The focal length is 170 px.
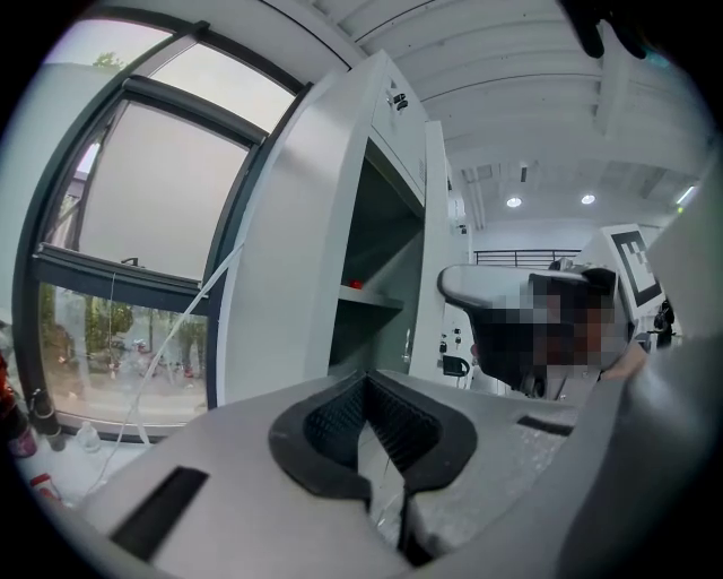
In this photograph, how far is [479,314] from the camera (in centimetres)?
11.6

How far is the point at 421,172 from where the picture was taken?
356 mm

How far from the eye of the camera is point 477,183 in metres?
4.07

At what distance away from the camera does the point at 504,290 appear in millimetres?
92

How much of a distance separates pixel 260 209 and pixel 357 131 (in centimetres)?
31.7

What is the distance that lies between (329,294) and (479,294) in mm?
126

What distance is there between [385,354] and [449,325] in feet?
0.98

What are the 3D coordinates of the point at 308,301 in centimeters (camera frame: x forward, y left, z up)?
(15.4, 4.9, -1.3)

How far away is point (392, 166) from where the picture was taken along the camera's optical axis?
25.3cm

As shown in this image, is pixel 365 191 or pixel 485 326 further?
pixel 365 191

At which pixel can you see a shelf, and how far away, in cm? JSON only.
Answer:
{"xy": [372, 300], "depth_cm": 30.8}

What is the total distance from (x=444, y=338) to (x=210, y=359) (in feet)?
3.04

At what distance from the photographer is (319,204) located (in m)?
0.17

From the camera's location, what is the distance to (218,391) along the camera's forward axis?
1.726 feet

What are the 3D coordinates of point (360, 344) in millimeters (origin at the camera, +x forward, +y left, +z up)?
(470, 3, -162)

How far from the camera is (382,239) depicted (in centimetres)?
49.1

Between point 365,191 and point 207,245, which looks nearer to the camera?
point 365,191
